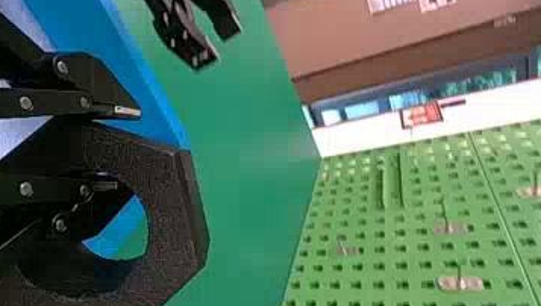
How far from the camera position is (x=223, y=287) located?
0.595 meters

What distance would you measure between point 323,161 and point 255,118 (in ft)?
1.563

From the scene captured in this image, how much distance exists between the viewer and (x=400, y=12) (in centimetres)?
215.4

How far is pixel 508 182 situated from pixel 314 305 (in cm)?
56.7

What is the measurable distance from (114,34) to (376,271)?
694mm

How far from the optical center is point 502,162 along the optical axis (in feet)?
2.855

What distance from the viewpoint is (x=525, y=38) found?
2.020 meters

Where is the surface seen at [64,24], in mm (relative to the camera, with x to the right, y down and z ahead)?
(-229, -143, 358)

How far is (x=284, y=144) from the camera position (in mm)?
961

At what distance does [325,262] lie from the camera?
0.825 m

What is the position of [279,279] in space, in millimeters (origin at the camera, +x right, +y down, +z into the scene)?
(22, 302, 787)

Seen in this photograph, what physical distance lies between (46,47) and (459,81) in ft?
12.786

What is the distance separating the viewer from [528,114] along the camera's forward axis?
3.747 ft

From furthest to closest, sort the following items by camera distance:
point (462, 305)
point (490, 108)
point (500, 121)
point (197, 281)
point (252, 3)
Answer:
point (490, 108) > point (500, 121) > point (252, 3) > point (462, 305) > point (197, 281)

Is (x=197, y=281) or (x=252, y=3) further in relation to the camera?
(x=252, y=3)

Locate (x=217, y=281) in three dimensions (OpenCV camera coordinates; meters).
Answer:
(-0.094, 0.227, 0.584)

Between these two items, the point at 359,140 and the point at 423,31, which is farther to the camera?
the point at 423,31

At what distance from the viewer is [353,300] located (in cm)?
70.6

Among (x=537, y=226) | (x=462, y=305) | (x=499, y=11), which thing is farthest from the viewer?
(x=499, y=11)

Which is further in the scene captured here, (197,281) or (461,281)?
(461,281)

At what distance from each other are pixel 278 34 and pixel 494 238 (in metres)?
2.143

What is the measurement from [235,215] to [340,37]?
2.023m

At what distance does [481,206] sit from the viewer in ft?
2.555
